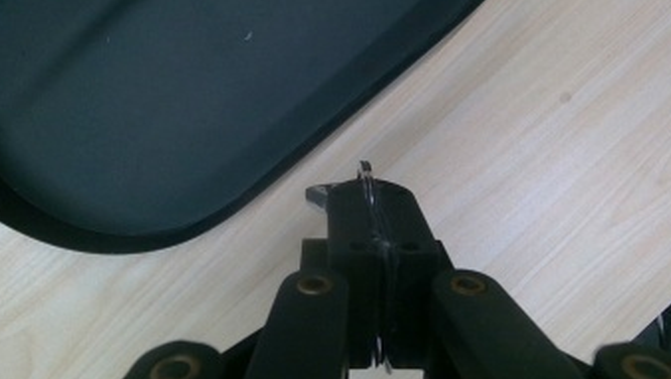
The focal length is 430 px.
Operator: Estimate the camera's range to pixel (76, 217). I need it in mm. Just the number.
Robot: 208
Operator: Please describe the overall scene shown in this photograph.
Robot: A dark tray with a raised rim and rounded corner occupies the upper left of the view, resting on a pale surface with a wood-grain pattern. A black gripper with its jaws together extends upward from the bottom edge. The tray appears empty apart from a few tiny light specks.
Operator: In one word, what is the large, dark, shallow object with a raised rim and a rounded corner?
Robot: Tray
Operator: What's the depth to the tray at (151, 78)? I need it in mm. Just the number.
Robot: 204
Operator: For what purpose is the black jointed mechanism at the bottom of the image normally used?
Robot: Grasping and holding objects.
